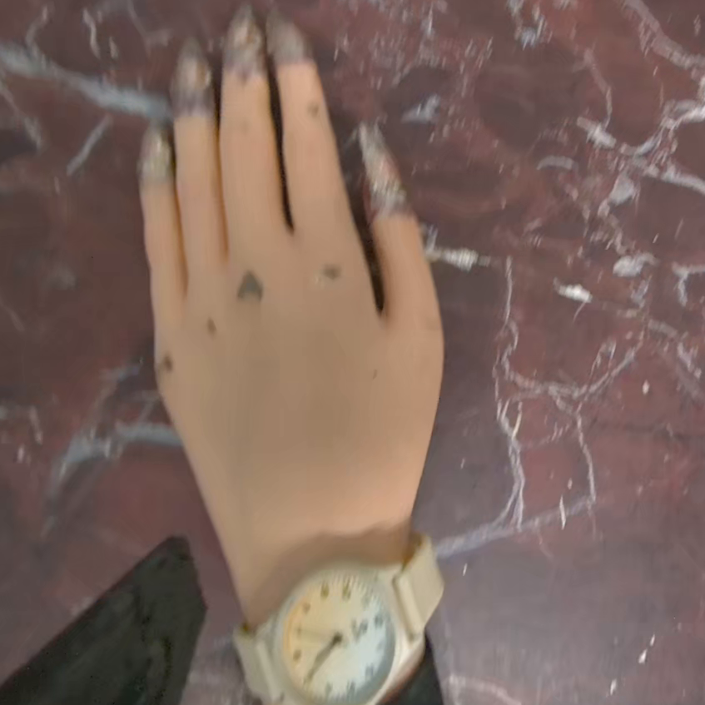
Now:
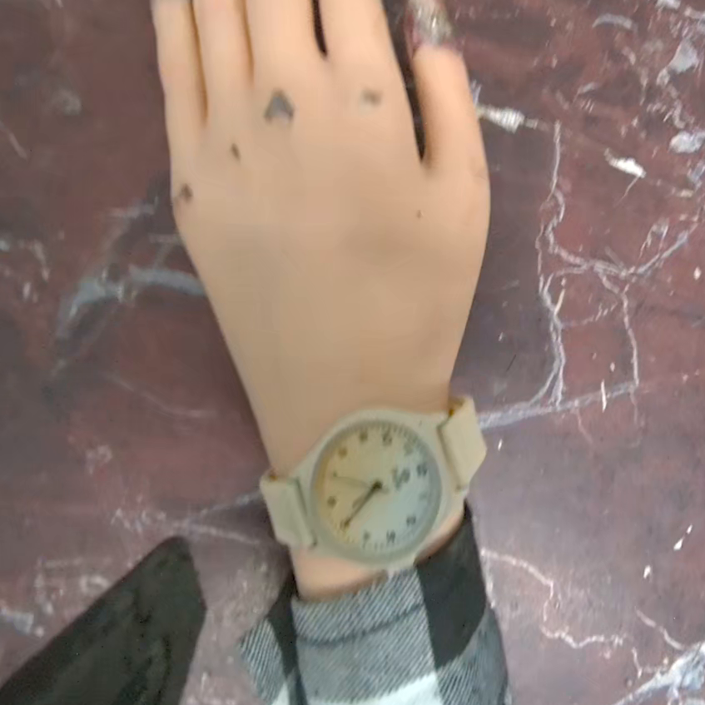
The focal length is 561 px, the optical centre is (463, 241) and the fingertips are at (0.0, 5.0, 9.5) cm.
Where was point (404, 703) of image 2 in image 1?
out of view
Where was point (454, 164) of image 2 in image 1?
[408, 321]
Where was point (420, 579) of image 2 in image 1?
out of view
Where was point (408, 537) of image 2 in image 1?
[366, 687]
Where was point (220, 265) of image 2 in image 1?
[197, 430]
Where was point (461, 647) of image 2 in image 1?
out of view
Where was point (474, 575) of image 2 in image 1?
out of view
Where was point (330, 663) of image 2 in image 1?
out of view
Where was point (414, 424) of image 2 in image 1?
[371, 576]
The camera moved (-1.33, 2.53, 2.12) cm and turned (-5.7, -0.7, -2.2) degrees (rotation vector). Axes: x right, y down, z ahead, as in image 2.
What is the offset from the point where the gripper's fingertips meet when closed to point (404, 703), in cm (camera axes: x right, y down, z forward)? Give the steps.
Match in image 1: out of view, so can't triangulate
Depth by eye ≈ 12.7 cm
Right of the camera ≈ -1.4 cm
Down from the camera ≈ 9.8 cm
Offset = (right, down, depth) - fingertips = (-1.4, 9.8, 12.7) - (0.0, 5.0, 9.5) = (-1.4, 4.8, 3.2) cm
Would closing now pinch that exact spot? no
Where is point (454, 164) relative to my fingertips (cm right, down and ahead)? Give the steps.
Match in image 1: (408, 321)
Lens distortion: small, but non-square pixels can throw off triangulation
Depth by eye ≈ 15.6 cm
Right of the camera = (x - centre x) × depth / focal length = (454 - 463) × 15.6 / 561 = -0.3 cm
Down from the camera = (y - centre y) × depth / focal length = (164 - 241) × 15.6 / 561 = -2.1 cm
Offset = (right, down, depth) - fingertips = (-0.3, -2.1, 15.6) - (0.0, 5.0, 9.5) = (-0.3, -7.1, 6.1) cm
Would closing now pinch that exact spot? no
